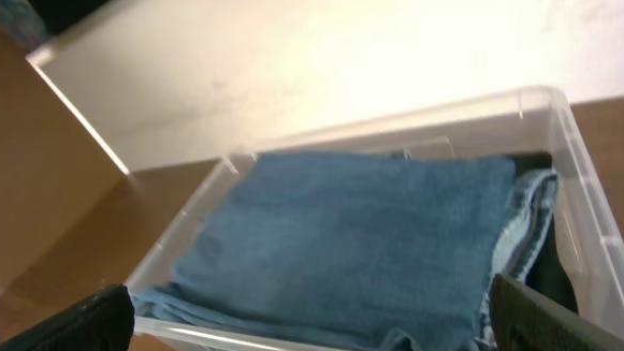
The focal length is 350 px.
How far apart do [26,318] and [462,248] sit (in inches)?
30.20

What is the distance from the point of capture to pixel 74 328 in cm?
6.9

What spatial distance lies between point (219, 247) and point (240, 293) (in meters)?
0.065

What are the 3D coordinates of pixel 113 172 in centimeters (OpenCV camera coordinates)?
(-60.5, -1.0, 102.9)

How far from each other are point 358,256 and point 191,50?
0.577 meters

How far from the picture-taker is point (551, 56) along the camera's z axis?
0.470 m

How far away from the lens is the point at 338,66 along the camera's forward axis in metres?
0.588

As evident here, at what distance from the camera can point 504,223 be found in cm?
24.1

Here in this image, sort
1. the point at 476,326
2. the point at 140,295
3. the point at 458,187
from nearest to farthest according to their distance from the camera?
the point at 476,326 < the point at 458,187 < the point at 140,295

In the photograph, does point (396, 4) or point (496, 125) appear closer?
point (496, 125)

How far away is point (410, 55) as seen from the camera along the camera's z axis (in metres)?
0.534

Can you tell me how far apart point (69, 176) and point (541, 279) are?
1067mm

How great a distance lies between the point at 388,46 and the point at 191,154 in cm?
57.9

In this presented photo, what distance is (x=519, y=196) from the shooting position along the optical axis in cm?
25.5

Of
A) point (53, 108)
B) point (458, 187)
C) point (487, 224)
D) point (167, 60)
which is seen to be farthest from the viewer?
point (53, 108)

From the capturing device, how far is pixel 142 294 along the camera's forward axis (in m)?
0.309

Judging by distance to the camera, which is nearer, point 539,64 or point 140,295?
point 140,295

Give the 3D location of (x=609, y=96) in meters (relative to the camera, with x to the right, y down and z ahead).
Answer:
(0.396, -0.106, 0.478)

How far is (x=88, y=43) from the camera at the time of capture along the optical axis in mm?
757

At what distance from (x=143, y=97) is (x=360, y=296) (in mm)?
767

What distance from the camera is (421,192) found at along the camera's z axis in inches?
11.32

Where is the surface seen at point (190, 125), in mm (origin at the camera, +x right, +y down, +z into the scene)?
(-290, -121, 820)
